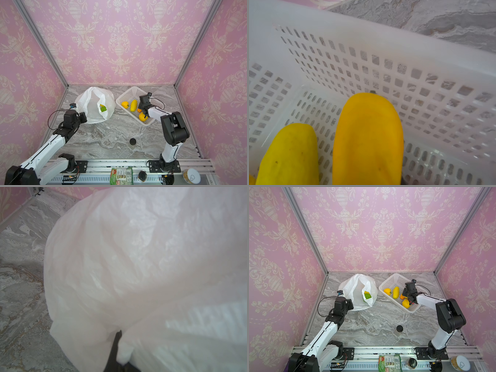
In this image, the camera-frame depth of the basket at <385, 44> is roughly 83 mm.
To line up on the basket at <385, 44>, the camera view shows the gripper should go up.
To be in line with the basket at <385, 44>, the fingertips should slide 10 mm to the right.
